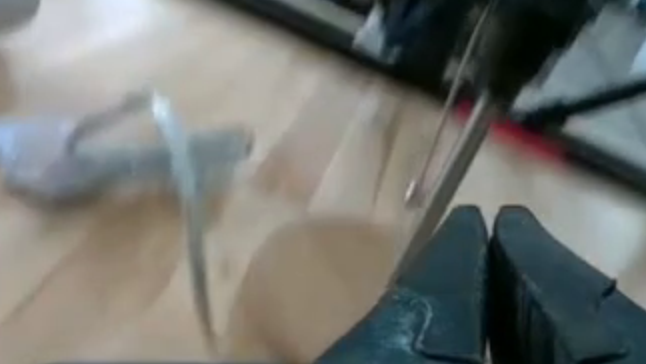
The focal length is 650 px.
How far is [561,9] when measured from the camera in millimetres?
239

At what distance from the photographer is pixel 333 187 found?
1.596 feet

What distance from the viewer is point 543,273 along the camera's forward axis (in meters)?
0.076

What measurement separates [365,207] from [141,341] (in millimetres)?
206

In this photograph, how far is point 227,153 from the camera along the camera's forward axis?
455mm

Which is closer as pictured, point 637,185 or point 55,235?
point 55,235

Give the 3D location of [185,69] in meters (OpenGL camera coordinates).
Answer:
(-0.114, 0.097, -0.568)

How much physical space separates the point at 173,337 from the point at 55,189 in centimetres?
11.7

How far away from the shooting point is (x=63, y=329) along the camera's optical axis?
0.991 feet

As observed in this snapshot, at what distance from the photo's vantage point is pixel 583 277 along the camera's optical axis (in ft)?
0.242

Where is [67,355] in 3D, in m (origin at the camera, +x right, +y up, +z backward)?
(-0.103, -0.070, -0.292)

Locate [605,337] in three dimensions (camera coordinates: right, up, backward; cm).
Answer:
(2.7, -1.5, -6.0)

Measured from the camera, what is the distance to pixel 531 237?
87mm

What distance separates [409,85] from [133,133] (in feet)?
1.213

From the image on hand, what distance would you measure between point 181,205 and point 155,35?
9.99 inches

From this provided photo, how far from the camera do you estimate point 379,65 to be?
73.3 cm

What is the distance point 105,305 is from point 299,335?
0.092 meters

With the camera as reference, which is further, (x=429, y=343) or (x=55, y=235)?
(x=55, y=235)

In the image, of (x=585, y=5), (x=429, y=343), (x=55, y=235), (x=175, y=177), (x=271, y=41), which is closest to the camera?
(x=429, y=343)

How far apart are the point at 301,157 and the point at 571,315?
0.446m

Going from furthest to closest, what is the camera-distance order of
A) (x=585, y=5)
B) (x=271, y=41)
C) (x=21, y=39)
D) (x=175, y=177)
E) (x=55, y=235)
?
(x=271, y=41), (x=21, y=39), (x=175, y=177), (x=55, y=235), (x=585, y=5)

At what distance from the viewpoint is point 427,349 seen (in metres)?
0.061

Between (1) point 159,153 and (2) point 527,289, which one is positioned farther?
(1) point 159,153
